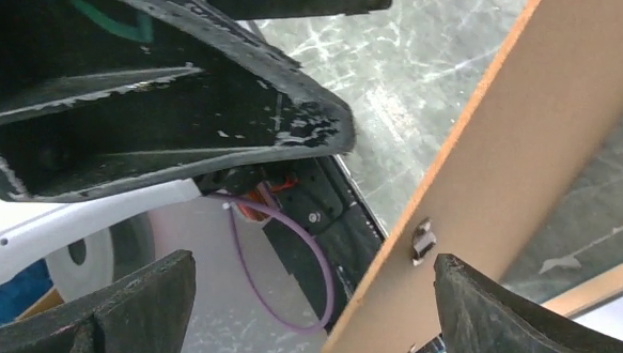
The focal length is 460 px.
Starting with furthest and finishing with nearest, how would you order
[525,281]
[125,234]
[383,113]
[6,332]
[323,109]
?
1. [125,234]
2. [383,113]
3. [525,281]
4. [323,109]
5. [6,332]

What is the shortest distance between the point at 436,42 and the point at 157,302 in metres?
0.374

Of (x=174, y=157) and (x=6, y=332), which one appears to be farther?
(x=174, y=157)

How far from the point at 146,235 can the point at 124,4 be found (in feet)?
2.111

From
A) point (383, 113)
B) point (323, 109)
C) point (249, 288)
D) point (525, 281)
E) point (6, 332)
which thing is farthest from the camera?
point (249, 288)

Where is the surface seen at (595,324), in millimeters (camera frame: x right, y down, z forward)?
(226, 117, 351)

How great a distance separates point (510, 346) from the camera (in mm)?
81

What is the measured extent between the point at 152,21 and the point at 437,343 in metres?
0.414

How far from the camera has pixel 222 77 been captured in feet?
0.339

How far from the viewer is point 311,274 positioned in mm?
512

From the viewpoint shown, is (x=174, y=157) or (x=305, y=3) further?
(x=305, y=3)

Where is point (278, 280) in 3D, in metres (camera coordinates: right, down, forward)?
(-0.039, 0.123, 0.545)

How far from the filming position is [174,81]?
104 mm

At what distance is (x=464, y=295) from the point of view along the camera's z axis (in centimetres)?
11.0

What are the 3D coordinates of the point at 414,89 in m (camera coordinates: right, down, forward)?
(0.097, -0.081, 0.437)

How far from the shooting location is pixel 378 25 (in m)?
0.456

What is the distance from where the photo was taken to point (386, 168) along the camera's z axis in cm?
45.8

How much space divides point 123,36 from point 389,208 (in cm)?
38.1

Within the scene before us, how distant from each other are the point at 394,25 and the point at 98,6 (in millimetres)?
385

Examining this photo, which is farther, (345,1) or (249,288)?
(249,288)

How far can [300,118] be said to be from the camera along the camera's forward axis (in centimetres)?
10.7

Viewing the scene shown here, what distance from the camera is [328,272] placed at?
488mm

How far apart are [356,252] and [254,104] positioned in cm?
38.9
